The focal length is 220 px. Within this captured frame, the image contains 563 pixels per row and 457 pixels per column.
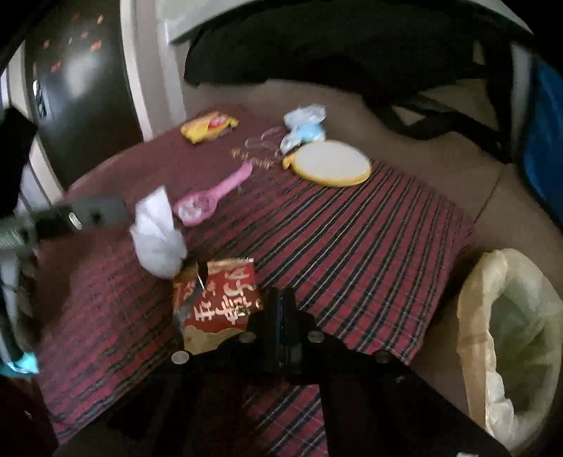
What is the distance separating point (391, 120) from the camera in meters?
0.232

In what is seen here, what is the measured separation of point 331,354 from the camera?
71 millimetres

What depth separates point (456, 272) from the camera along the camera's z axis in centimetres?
17.8

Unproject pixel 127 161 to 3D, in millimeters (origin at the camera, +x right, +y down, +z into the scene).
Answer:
(-308, -155, 338)

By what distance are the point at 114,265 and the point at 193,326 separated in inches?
5.08

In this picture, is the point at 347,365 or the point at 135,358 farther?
the point at 135,358

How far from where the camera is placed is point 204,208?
7.86 inches

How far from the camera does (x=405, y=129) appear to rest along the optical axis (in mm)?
223

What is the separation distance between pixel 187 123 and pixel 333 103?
0.347 meters

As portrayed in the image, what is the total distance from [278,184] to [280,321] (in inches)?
7.42

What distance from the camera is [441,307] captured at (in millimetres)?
163

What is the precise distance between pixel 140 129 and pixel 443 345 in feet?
7.917

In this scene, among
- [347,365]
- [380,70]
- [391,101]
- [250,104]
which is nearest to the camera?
[347,365]

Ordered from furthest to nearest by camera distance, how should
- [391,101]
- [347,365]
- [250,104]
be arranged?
[250,104]
[391,101]
[347,365]

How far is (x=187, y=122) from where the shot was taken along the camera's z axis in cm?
43.5

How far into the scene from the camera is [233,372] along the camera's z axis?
6.3 cm

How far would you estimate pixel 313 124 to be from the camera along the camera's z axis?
0.304 m

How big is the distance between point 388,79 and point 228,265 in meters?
0.275

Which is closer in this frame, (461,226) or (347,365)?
(347,365)

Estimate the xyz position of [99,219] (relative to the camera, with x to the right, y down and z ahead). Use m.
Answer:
(-0.118, -0.012, 0.104)

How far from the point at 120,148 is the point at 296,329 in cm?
236.4

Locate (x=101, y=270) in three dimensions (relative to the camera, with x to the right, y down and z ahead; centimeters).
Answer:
(-19.0, 3.4, 17.1)

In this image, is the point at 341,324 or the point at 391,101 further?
the point at 391,101
